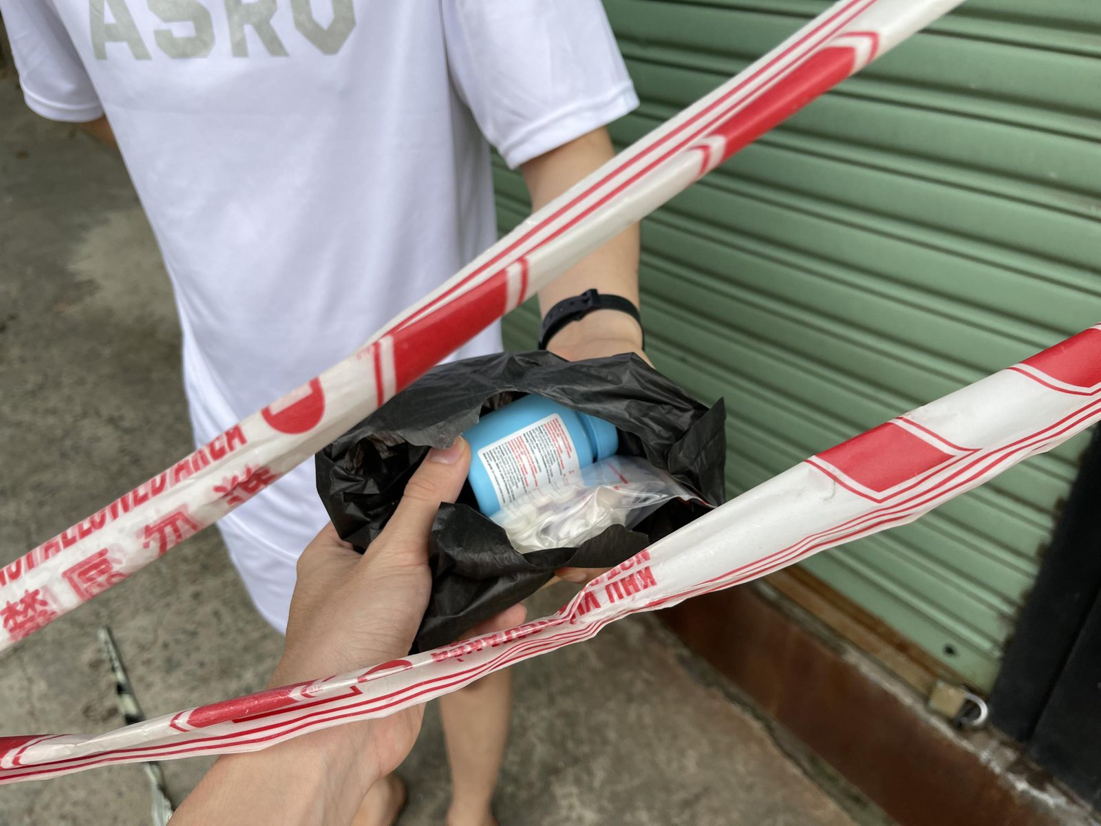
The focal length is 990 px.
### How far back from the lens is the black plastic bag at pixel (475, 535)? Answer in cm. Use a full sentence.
The distance between the lens and the black plastic bag at pixel (475, 535) is 51.0 cm.

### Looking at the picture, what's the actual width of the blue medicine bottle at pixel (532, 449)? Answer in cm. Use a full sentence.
The breadth of the blue medicine bottle at pixel (532, 449) is about 4.8 cm.

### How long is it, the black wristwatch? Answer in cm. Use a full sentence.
Measured along its longest side, the black wristwatch is about 6.2 cm.

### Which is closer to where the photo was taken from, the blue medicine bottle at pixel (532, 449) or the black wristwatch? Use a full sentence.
Between the blue medicine bottle at pixel (532, 449) and the black wristwatch, the one that comes first in depth is the blue medicine bottle.

